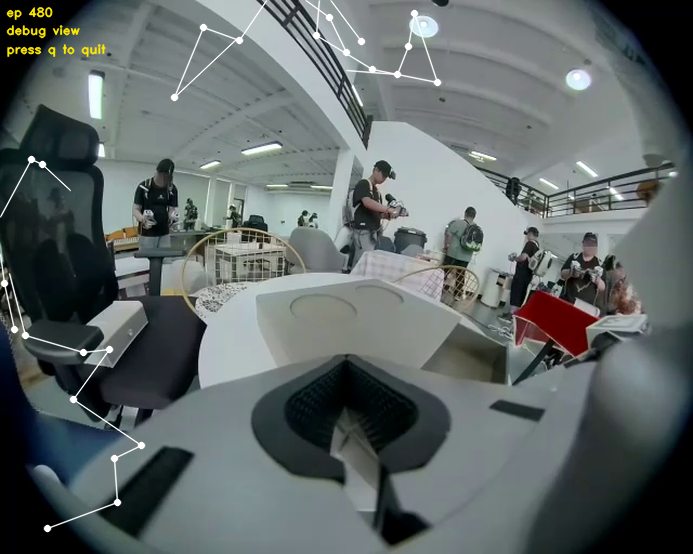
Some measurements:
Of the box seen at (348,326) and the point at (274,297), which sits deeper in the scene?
point at (274,297)
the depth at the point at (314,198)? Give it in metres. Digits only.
4.87
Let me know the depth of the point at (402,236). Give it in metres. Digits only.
2.76
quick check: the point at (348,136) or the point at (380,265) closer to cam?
point at (380,265)
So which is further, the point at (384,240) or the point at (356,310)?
point at (384,240)
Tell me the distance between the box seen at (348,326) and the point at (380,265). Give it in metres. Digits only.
1.10
